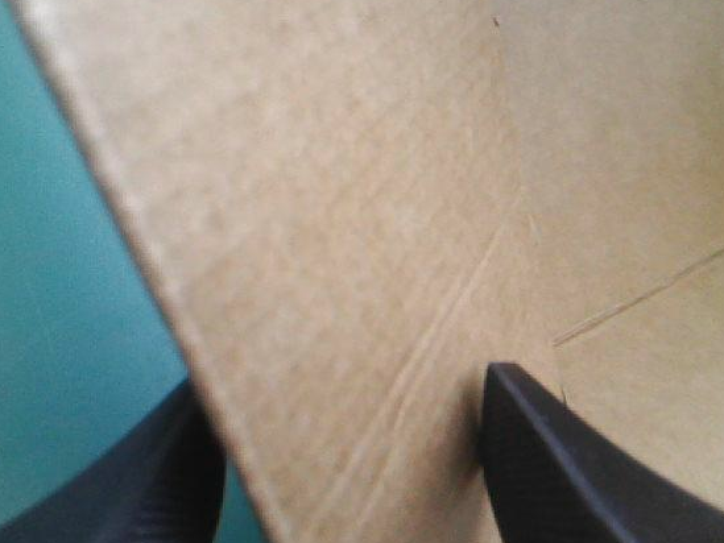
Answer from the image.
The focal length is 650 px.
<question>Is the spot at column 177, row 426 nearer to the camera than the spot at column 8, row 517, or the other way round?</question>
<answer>The spot at column 177, row 426.</answer>
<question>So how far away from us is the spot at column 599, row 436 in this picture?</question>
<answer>~9.1 cm.</answer>
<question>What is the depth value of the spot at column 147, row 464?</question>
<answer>~8.6 cm.</answer>
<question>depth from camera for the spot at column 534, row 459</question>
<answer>~9.2 cm.</answer>
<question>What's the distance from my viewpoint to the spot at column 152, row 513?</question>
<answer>~8.1 cm.</answer>
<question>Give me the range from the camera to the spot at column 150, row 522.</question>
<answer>~8.1 cm.</answer>
